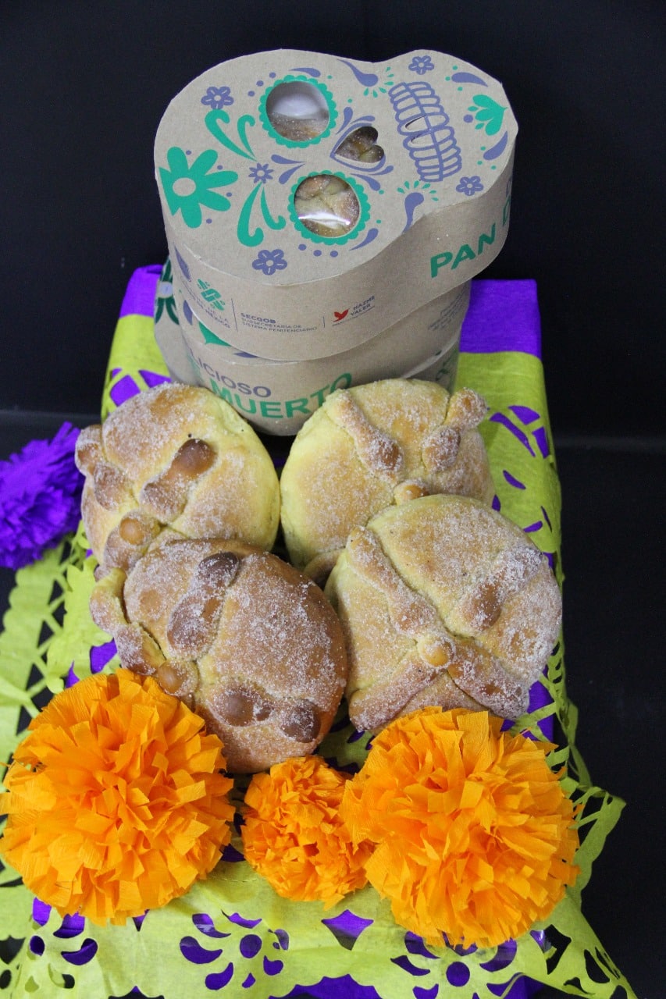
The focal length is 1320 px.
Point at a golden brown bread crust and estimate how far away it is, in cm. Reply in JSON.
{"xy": [231, 643], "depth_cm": 60.4}
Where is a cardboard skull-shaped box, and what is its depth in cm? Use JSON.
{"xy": [332, 193], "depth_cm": 61.5}
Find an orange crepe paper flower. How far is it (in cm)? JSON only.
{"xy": [463, 826], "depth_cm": 56.2}
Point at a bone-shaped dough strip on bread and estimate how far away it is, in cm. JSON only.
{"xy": [426, 650], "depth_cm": 60.6}
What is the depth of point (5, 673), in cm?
82.3
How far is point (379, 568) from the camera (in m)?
0.616
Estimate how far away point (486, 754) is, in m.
0.580
